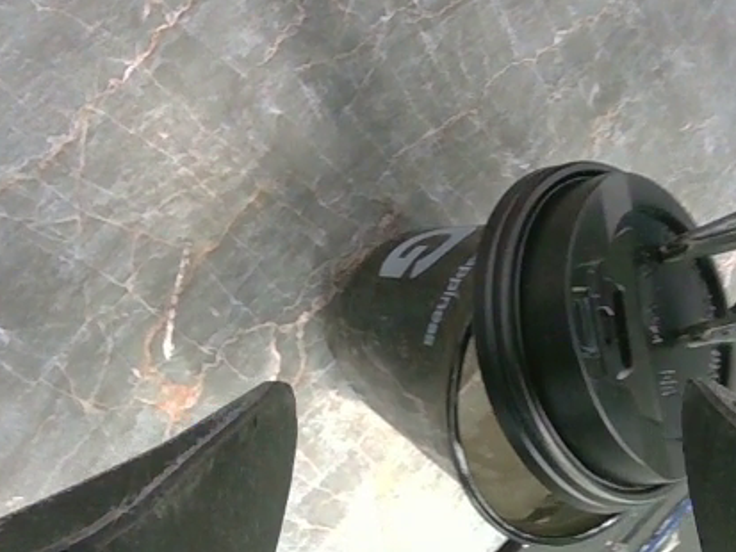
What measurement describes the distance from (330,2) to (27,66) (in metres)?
0.088

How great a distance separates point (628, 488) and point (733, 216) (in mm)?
71

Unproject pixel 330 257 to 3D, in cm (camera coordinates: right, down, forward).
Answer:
(-1.1, -0.6, 25.8)

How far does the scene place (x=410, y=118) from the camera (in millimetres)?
265

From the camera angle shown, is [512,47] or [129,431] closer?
[129,431]

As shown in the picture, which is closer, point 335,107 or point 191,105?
point 191,105

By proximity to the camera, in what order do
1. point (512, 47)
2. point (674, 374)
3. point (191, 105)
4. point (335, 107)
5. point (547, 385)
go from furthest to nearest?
1. point (512, 47)
2. point (335, 107)
3. point (191, 105)
4. point (674, 374)
5. point (547, 385)

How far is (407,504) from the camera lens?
11.19 inches

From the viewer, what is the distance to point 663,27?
31.6 cm

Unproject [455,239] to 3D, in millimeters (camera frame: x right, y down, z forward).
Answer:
(25, -10, 219)

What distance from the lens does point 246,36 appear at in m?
0.237

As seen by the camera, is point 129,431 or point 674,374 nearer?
point 674,374

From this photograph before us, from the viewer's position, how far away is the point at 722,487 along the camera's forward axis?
112mm

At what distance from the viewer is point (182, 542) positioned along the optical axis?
0.099 meters

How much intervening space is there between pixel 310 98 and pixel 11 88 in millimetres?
81

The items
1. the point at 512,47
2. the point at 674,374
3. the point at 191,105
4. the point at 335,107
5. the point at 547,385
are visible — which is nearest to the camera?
the point at 547,385

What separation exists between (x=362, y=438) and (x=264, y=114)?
11.3 centimetres

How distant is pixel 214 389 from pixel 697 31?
0.253m

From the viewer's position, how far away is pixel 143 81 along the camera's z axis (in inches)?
8.88

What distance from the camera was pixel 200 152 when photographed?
0.235 meters

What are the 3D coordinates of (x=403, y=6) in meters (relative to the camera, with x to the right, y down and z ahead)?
(0.013, -0.089, 0.259)

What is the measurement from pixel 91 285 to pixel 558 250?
0.430ft

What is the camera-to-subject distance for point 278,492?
0.458 ft
